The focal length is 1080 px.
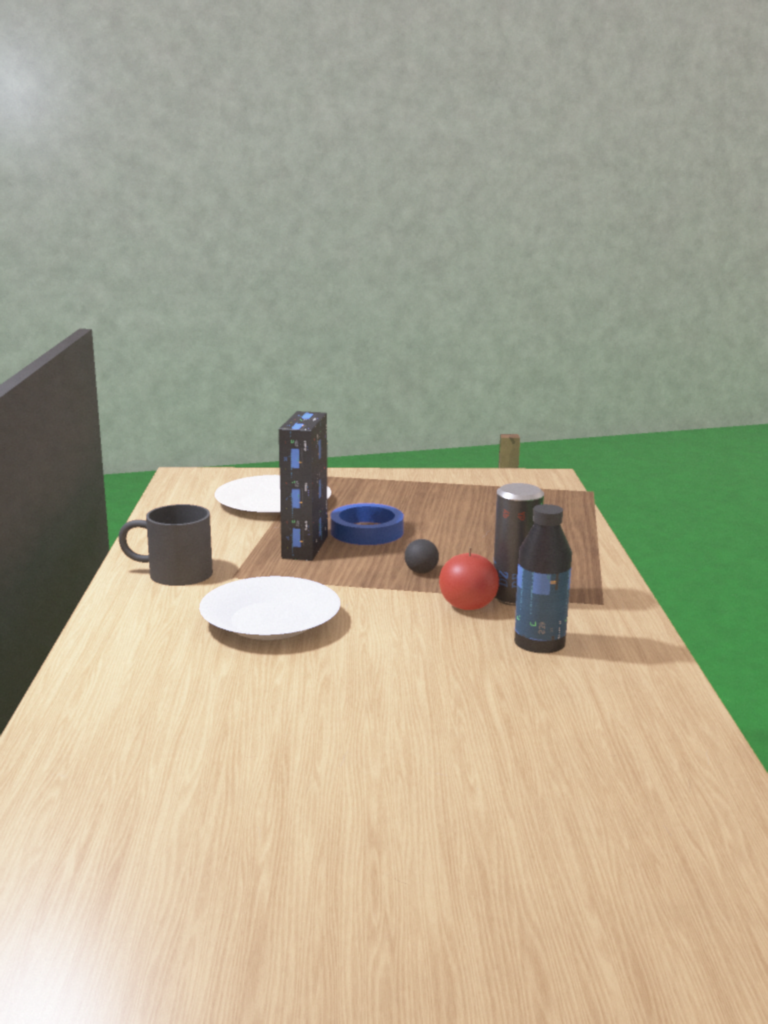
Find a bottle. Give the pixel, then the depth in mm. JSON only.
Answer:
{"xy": [543, 584], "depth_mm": 1100}

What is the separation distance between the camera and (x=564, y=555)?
3.598 feet

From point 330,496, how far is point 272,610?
16.40 inches

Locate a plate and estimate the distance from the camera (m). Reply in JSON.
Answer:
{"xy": [270, 606], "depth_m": 1.220}

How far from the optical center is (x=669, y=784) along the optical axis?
901 mm

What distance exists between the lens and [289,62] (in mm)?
4073

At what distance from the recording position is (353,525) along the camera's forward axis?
141.5 centimetres

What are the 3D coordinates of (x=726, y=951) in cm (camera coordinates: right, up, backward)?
(22.8, -29.3, -71.7)

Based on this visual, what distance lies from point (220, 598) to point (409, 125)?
3491 mm

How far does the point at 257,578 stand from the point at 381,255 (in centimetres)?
336.5

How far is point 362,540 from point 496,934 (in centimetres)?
73.4

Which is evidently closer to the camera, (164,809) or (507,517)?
(164,809)

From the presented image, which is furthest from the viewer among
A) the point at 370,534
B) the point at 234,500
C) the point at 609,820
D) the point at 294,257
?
the point at 294,257

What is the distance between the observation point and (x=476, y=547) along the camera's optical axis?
4.630ft

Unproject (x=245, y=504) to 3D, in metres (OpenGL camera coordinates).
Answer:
(-0.199, 0.011, -1.551)

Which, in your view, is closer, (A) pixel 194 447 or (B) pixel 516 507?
(B) pixel 516 507

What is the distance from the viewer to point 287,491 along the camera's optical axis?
1.333 metres

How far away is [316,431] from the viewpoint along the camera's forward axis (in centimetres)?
133.1

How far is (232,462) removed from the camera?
451.4 centimetres
